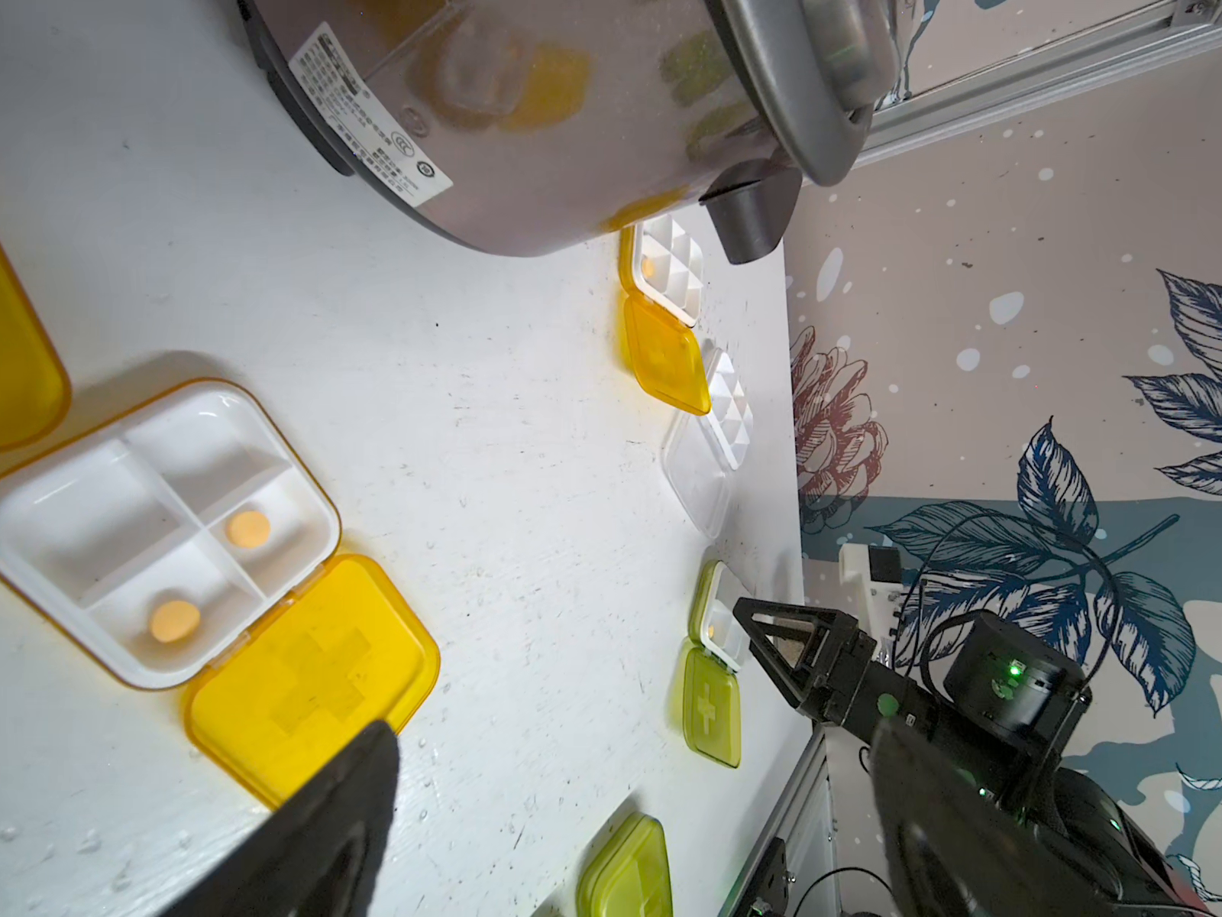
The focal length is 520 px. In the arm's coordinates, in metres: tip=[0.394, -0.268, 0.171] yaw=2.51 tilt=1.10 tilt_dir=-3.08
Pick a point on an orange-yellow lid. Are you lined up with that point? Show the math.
Orange-yellow lid: at (337, 663)
Spot straight below the gripper: (269, 641)
Error right in the picture ≈ 0.024 m
Error up in the picture ≈ -0.012 m
Picture right, in the arm's axes = (cos(yaw), sin(yaw)) = (cos(2.51), sin(2.51)) = (-0.807, 0.590)
Picture up, in the arm's axes = (-sin(yaw), cos(yaw)) = (-0.590, -0.807)
Move = error right * picture right + error up * picture up = 0.024 * (-0.807, 0.590) + (-0.012) * (-0.590, -0.807) = (-0.012, 0.024) m
Goal = tip + move = (0.394, -0.268) + (-0.012, 0.024) = (0.382, -0.244) m
Distance to move = sqrt((-0.012)^2 + 0.024^2) = 0.027 m
Lined up (within 0.02 m)? 0.027 >= 0.02, so no
